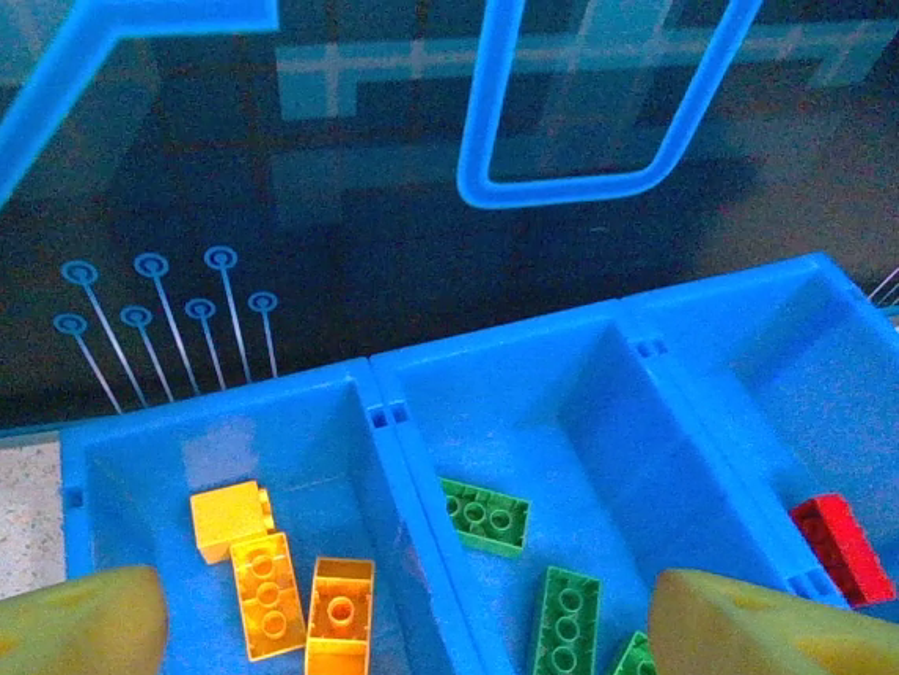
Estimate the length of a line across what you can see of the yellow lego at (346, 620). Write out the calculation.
Real span ≈ 3.1 cm
Edges: (310, 618), (370, 622)
Span in the image = √((370 - 310)² + (622 - 618)²) = 60 px
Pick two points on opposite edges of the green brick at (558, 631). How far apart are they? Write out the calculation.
Real span ≈ 3.6 cm
Edges: (533, 630), (596, 634)
Span in the image = √((596 - 533)² + (634 - 630)²) = 63 px
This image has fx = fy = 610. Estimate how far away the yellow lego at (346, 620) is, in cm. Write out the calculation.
Depth = focal length × real span / span in the image = 610 × 3.1 / 60 = 31.5 cm
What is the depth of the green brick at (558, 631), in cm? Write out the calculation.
Depth = focal length × real span / span in the image = 610 × 3.6 / 63 = 34.9 cm
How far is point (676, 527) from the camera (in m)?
0.338
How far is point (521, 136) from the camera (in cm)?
31.1
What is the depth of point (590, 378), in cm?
38.4
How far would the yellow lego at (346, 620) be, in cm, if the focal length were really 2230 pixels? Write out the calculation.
Depth = focal length × real span / span in the image = 2230 × 3.1 / 60 = 115.2 cm
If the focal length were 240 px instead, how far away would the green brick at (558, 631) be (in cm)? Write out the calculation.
Depth = focal length × real span / span in the image = 240 × 3.6 / 63 = 13.7 cm
